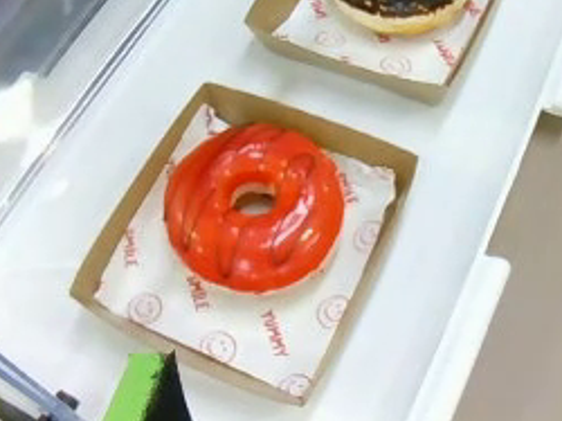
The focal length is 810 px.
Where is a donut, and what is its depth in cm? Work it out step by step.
Location: (237, 248)
Edges: (165, 209), (342, 209)
Size in pixels = 342 − 165 = 177 px
Physical size ≈ 9.1 cm
Distance = focal length × physical size / size in pixels = 810 × 9.1 / 177 = 41.6 cm
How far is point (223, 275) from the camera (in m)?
0.390
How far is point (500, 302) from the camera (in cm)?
41.2
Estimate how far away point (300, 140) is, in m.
0.426
